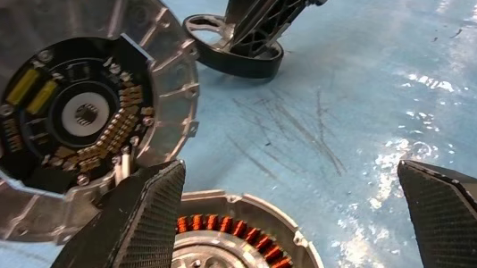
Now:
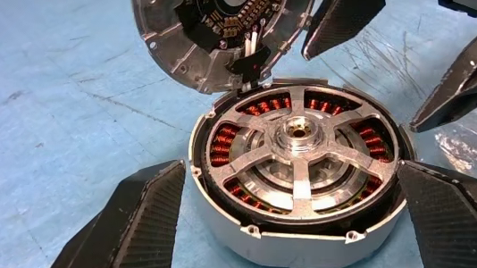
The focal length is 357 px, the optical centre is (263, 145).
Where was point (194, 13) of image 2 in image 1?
[28, 159]
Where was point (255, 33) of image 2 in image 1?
[125, 155]
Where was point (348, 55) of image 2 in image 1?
[260, 129]
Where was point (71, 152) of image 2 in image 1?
out of view
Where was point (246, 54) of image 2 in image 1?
[118, 182]
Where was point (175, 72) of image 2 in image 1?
[10, 237]
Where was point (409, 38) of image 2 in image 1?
[323, 98]
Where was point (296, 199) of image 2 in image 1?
out of view
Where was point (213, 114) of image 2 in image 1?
hidden
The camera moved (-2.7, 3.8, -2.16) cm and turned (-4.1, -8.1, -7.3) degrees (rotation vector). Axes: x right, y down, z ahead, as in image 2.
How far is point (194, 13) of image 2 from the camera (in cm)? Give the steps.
Same point in image 1: (28, 159)
Lens distortion: small
Without the rotation = (28, 159) rotated by (4.1, 8.1, 7.3) degrees = (96, 109)
Parallax in x = 96 - 194 = -98 px
Pixels from centre = 96 - 263 = -167 px
Depth = (focal length × move right - pixels from centre × move ahead) / parallax = (357 × (-2.7) - (-167) × (-2.16)) / (-98) = (-963.9 - 360.72) / (-98) = -1324.62 / (-98) = 13.5 cm
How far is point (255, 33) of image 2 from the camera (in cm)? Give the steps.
Same point in image 1: (125, 155)
Lens distortion: small
Without the rotation = (125, 155) rotated by (4.1, 8.1, 7.3) degrees = (181, 116)
Parallax in y = 116 - 33 = 83 px
Pixels from centre = 116 - 145 = -29 px
Depth = (focal length × move down - pixels from centre × move ahead) / parallax = (357 × 3.8 - (-29) × (-2.16)) / 83 = (1356.6 - 62.64) / 83 = 1293.96 / 83 = 15.6 cm
